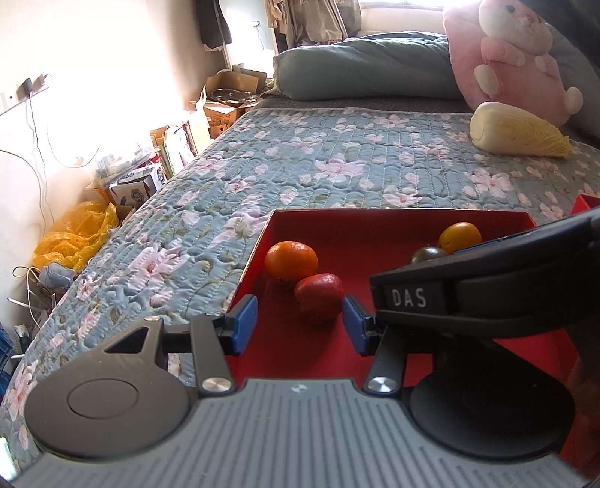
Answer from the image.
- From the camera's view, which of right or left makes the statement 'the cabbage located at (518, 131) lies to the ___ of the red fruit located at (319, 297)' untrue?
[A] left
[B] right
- [A] left
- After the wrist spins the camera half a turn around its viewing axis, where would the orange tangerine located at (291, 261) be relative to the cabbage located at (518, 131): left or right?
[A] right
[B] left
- [A] right
